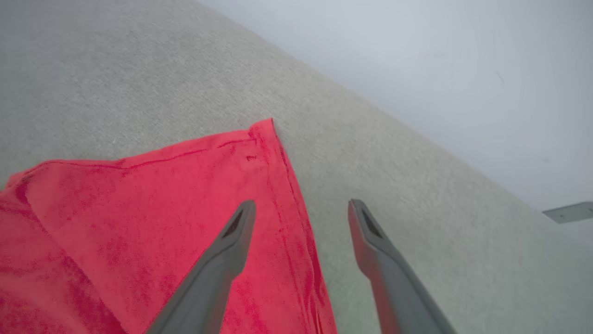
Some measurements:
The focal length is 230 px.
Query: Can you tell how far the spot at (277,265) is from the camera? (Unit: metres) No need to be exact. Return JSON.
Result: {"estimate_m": 0.18}
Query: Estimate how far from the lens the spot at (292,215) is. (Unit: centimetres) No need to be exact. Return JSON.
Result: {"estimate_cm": 20}
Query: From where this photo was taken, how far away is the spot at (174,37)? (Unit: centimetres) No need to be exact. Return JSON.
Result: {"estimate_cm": 28}
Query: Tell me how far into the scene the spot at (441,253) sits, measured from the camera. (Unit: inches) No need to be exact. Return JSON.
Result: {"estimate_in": 8}
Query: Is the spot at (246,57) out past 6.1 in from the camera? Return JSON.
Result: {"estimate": true}
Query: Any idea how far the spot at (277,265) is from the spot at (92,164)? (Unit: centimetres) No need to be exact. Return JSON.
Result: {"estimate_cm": 18}
